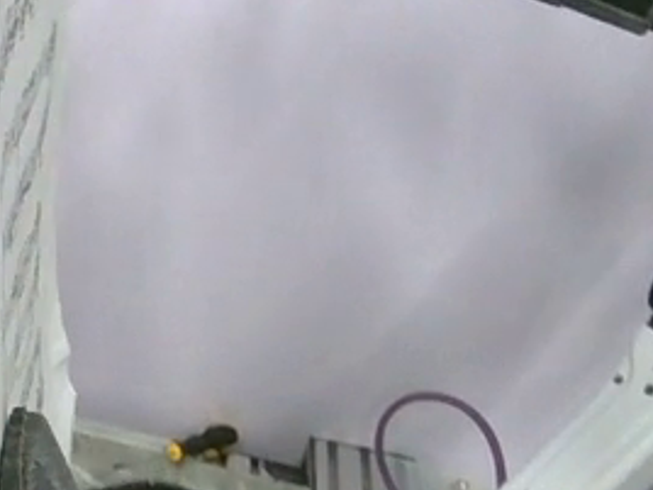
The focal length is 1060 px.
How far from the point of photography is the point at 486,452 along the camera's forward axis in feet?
3.190

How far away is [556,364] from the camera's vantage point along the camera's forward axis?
93.2cm

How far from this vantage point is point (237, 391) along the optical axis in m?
0.939

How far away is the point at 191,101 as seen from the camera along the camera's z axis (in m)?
0.799

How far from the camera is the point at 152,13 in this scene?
764 millimetres

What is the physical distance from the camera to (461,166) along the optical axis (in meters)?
0.838

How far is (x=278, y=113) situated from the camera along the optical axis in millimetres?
809

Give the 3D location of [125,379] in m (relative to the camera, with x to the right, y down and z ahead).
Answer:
(-0.179, 0.120, 0.928)

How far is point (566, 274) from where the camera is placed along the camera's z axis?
88.9cm

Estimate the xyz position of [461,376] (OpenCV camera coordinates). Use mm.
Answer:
(106, 111, 935)

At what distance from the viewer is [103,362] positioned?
3.012 feet

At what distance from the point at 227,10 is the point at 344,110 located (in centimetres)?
11.5

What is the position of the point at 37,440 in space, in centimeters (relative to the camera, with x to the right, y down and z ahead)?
(-3.4, 2.3, 12.0)

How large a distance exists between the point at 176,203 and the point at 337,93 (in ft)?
0.495
